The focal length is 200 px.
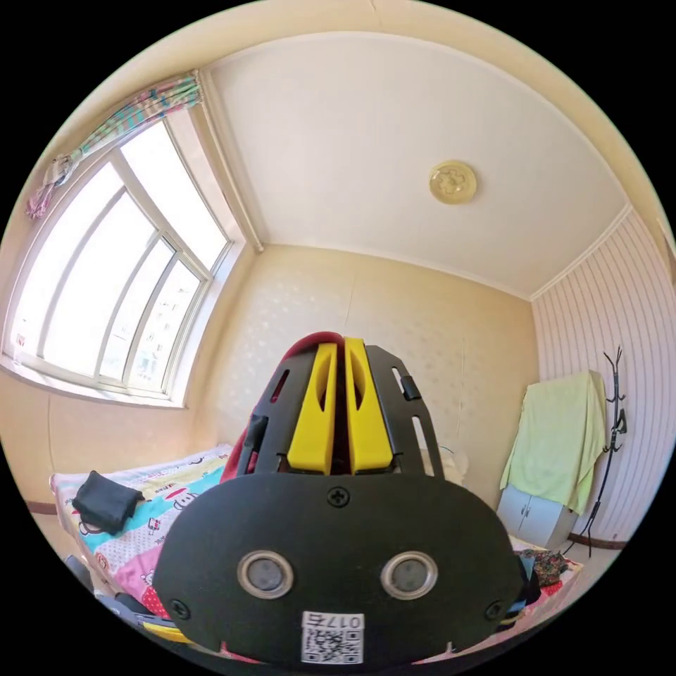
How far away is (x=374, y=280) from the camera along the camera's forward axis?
8.096ft

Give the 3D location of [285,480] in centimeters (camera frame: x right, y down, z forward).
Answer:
(-1.5, 3.9, 4.8)

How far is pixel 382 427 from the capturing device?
0.068 meters

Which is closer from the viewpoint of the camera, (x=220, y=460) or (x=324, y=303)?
(x=220, y=460)

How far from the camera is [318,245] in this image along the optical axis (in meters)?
2.716

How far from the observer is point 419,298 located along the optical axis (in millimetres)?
2340

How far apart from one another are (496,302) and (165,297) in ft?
13.692

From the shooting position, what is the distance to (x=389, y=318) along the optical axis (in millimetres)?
2278

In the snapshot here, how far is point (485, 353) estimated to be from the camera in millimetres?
2043

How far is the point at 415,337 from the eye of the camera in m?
2.182

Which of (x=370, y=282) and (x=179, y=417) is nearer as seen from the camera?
(x=179, y=417)

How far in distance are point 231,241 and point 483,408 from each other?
4.117 m

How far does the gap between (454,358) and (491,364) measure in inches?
20.98

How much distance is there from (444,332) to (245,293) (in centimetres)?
267.1

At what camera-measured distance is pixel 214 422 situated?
2.037 meters

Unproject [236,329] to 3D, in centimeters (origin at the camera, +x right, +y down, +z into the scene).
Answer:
(-135.5, -21.8, 239.9)

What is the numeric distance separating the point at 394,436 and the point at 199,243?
119.33 inches

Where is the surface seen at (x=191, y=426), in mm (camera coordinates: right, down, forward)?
(-1774, 963, 1866)

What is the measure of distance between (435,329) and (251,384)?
228.1cm

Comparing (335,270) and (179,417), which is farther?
(335,270)

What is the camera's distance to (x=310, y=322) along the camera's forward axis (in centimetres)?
234.3
